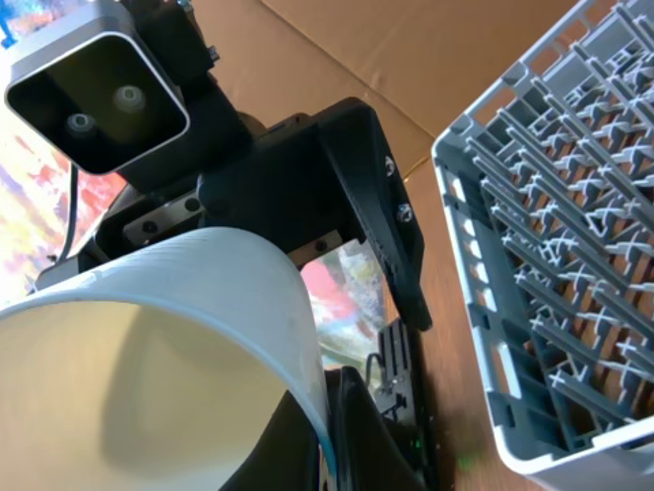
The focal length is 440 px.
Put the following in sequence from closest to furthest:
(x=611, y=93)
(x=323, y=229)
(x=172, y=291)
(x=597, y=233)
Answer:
(x=172, y=291) → (x=323, y=229) → (x=597, y=233) → (x=611, y=93)

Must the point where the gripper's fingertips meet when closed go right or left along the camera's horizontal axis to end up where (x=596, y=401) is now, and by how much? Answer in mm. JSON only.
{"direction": "right", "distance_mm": 208}

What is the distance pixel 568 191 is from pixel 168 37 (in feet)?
1.664

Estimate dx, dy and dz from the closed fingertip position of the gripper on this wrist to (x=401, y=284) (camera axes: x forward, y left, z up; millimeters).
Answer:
(21, -21, 24)

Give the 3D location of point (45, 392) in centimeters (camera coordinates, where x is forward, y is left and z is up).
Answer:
(10.9, 7.1, -3.7)

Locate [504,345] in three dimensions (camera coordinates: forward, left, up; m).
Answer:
(0.417, -0.167, -0.094)

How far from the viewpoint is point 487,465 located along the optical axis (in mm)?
440

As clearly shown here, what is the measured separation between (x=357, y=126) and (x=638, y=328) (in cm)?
35.0

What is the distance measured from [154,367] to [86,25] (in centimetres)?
10.4

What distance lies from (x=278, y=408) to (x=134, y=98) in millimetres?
113

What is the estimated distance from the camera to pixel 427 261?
704 millimetres

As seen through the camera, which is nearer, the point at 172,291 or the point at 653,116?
the point at 172,291

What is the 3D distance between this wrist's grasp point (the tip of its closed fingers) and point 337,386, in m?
0.014

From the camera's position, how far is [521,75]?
1.916ft

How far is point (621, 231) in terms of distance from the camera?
1.447ft

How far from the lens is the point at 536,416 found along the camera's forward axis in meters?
0.379

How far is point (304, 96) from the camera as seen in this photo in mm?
837

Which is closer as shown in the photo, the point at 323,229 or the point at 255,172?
the point at 255,172

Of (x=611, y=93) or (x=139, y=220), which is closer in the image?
(x=139, y=220)

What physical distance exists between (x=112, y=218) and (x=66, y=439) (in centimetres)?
8.9

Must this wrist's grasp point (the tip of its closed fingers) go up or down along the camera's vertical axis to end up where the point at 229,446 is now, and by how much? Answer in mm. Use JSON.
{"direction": "down", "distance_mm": 24}

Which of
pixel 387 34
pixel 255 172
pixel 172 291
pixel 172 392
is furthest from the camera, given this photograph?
pixel 387 34

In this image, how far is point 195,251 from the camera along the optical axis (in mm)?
103

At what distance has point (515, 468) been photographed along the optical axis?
31.1 cm

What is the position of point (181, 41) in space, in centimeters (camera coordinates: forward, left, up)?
(13.7, 4.6, 6.4)

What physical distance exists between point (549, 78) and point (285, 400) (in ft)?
2.050

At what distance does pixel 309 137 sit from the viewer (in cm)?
16.1
